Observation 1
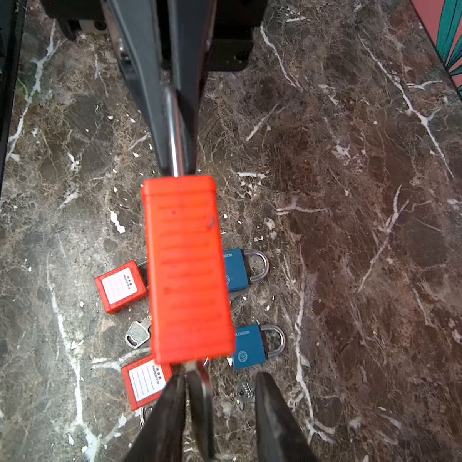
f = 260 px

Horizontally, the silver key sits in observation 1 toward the left.
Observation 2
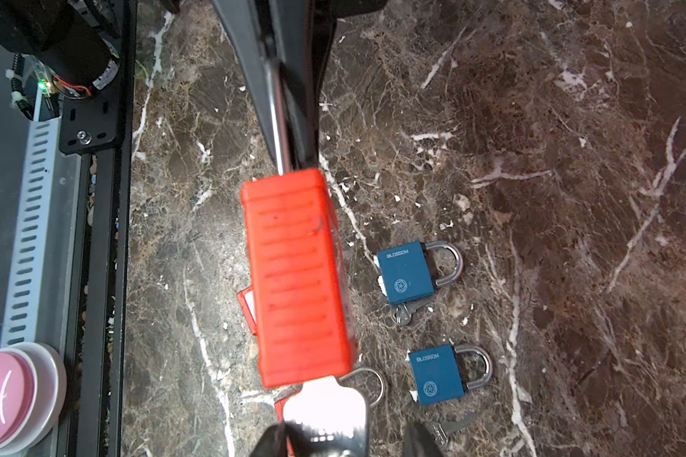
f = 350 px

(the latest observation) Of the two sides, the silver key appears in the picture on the right.
